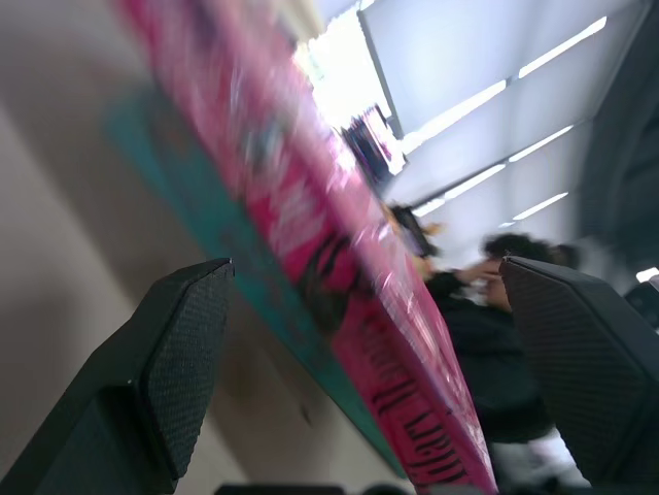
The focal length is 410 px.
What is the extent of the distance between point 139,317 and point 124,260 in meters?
0.060

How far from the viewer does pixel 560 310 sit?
7.9 cm

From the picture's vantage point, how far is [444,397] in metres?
0.131

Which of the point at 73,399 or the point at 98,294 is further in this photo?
the point at 98,294

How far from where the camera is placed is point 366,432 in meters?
0.205

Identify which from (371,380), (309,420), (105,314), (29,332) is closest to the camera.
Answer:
(29,332)

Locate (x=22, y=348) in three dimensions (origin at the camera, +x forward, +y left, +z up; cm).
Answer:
(8.0, 6.2, -2.0)

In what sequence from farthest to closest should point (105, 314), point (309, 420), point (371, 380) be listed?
1. point (309, 420)
2. point (371, 380)
3. point (105, 314)

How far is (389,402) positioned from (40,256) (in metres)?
0.109

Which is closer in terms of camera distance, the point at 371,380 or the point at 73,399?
the point at 73,399

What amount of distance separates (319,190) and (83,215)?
0.229ft

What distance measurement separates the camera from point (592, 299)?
0.071m

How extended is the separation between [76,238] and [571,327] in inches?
4.80

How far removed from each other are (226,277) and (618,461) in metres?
0.086

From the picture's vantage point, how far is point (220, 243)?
16.1 cm

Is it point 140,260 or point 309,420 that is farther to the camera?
point 309,420

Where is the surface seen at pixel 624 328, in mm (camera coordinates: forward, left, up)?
(65, -47, -13)

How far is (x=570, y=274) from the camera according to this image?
7.9cm

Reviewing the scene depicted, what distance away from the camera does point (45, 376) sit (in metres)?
0.081

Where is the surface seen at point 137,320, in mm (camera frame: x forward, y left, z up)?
(70, 34, -12)

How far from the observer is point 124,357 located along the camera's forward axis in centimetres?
6.2

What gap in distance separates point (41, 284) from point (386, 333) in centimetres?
9.3

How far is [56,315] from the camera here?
9.2 centimetres
